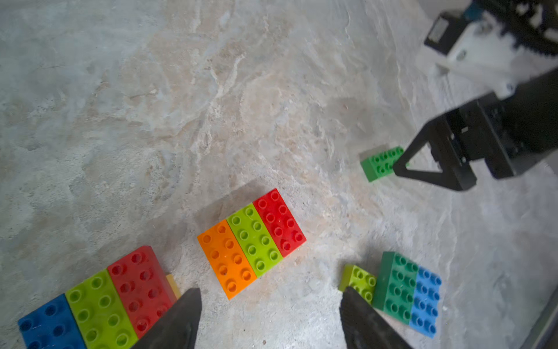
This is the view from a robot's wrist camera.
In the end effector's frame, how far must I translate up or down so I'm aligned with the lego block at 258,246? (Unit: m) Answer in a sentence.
The up/down offset of the lego block at 258,246 from the tool axis, in the gripper's frame, is 0.051 metres down.
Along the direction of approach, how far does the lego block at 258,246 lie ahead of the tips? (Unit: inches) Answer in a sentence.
The approach-axis offset between the TCP and the lego block at 258,246 is 3.3 inches.
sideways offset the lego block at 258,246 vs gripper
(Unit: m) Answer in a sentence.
The side offset from the fingertips to the lego block at 258,246 works out to 0.013 metres left.
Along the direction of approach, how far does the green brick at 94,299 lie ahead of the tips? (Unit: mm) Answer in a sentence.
Projected onto the approach axis, the distance from the fingertips to the green brick at 94,299 comes to 38 millimetres.
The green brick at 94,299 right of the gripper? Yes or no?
no
